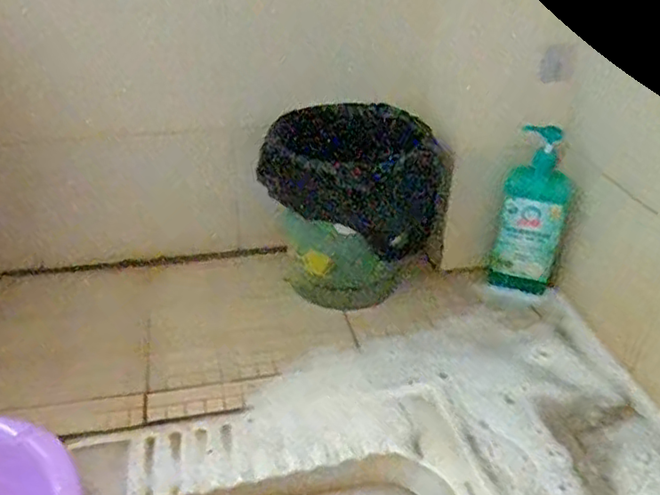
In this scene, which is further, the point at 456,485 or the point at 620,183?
the point at 620,183

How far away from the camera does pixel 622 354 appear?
90.5 cm

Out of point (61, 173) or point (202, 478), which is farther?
point (61, 173)

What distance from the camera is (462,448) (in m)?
0.78

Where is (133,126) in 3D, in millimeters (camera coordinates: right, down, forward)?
(-299, -184, 966)

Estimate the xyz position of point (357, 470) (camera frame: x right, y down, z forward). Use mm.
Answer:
(33, 272, 772)

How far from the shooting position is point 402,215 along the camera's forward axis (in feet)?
3.31

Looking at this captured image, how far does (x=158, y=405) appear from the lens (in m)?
0.83

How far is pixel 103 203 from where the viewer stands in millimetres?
1054

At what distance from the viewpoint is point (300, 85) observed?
1020 millimetres

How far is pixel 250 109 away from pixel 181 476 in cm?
56.5

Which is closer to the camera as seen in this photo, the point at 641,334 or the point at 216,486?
the point at 216,486

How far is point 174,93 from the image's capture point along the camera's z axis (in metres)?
0.94

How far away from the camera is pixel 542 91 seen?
94.0 centimetres

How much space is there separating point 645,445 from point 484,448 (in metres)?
0.20

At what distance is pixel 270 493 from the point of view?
76.3 cm

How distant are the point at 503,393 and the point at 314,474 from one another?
279mm

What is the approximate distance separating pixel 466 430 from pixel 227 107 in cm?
60.1

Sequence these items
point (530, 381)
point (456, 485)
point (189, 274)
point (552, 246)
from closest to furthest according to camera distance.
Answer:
1. point (456, 485)
2. point (530, 381)
3. point (552, 246)
4. point (189, 274)

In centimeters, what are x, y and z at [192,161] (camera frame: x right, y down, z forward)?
(-22.8, -14.2, 105.1)

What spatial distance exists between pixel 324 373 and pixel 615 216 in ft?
1.57

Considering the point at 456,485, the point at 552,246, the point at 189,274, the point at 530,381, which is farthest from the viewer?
the point at 189,274

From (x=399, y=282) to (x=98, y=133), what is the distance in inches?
20.28
